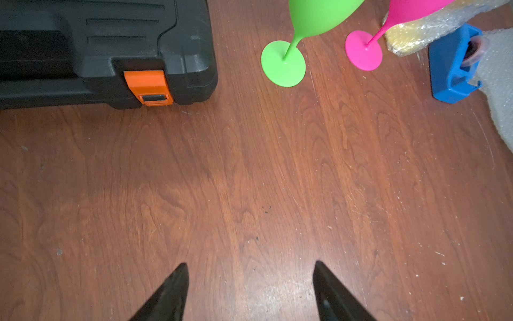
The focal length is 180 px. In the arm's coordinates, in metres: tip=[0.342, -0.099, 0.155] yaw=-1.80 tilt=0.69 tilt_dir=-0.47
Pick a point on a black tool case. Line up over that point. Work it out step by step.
Black tool case: pixel (97, 49)
Going straight down, the gripper lands at: (232, 228)
Offset right in the picture ≈ -0.127 m
Offset up in the picture ≈ 0.154 m
Picture right, in the arm's axes = (cos(yaw), sin(yaw)) = (cos(-1.80), sin(-1.80)) = (-0.227, -0.974)
Picture up, in the arm's axes = (-sin(yaw), cos(yaw)) = (0.974, -0.227)
Move = offset right × picture right + offset up × picture up = -0.127 × (-0.227, -0.974) + 0.154 × (0.974, -0.227) = (0.179, 0.089) m
Target = tip + move = (0.342, -0.099) + (0.179, 0.089) = (0.521, -0.010) m
Length of the move = √(0.179² + 0.089²) = 0.200 m
Lined up before moving (within 0.02 m)? 0.200 ≥ 0.02, so no
